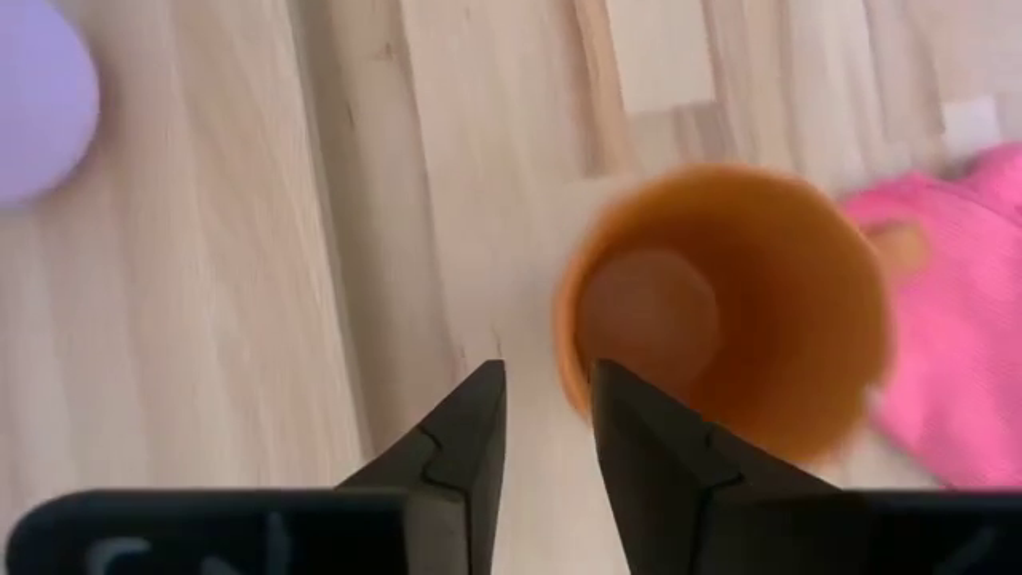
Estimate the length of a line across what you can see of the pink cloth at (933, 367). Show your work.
Physical span ≈ 12.3 cm
Edges: (933, 179), (933, 471)
Span in the image = 471 - 179 = 292 px
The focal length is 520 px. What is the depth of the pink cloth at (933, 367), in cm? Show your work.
Distance from the camera = focal length * physical span / span in the image = 520 * 12.3 / 292 = 21.9 cm
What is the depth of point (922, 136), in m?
0.231
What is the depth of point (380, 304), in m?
0.238
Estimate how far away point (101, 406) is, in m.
0.194
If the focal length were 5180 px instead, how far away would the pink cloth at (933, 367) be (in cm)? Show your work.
Distance from the camera = focal length * physical span / span in the image = 5180 * 12.3 / 292 = 218.2 cm
